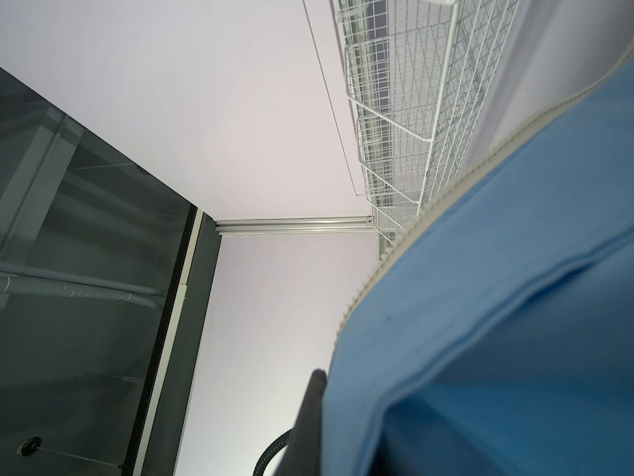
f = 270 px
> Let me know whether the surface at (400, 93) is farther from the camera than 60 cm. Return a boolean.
false
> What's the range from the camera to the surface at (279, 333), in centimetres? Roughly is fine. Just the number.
78
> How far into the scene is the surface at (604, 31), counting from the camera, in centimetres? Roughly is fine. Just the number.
29
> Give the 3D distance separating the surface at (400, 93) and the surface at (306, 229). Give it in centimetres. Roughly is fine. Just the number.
51
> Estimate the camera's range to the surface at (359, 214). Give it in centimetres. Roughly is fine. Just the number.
77
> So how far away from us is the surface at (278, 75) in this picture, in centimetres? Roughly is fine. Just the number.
39
